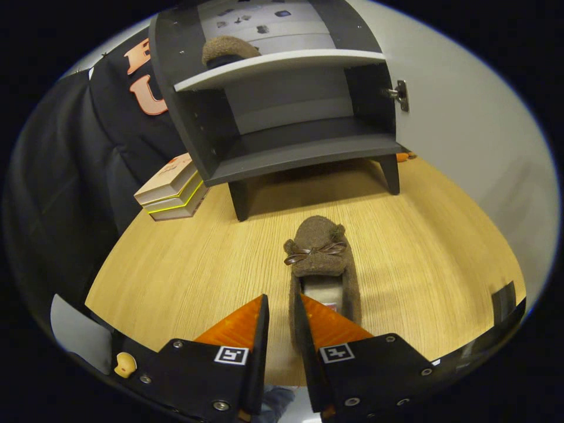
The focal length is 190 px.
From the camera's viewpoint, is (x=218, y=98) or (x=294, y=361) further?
(x=218, y=98)

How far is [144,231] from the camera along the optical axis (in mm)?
454

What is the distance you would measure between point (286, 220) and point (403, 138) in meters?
0.26

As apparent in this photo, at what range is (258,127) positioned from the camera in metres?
0.51

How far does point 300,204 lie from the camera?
38.0 cm

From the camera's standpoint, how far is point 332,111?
0.47 metres

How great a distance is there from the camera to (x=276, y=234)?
1.092 ft

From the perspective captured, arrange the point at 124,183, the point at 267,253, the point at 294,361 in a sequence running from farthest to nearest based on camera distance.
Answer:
1. the point at 124,183
2. the point at 267,253
3. the point at 294,361

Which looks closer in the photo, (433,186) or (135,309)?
(135,309)

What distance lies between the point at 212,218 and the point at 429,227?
434 mm

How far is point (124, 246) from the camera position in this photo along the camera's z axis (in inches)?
16.41

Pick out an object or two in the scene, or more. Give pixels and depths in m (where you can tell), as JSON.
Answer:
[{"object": "brown fuzzy slipper", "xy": [318, 249]}, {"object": "wooden table", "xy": [425, 252], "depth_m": 0.218}, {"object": "shoe cabinet", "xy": [302, 150], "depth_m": 0.308}]

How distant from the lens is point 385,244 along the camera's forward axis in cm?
25.6

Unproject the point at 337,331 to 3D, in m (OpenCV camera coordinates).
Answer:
(0.031, 0.075, 0.082)

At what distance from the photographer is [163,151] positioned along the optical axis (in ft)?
2.60

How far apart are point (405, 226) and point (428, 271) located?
9.8 cm

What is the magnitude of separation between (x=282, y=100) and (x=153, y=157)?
754 millimetres

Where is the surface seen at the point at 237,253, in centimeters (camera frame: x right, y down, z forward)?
(-7.6, 8.2, 31.6)
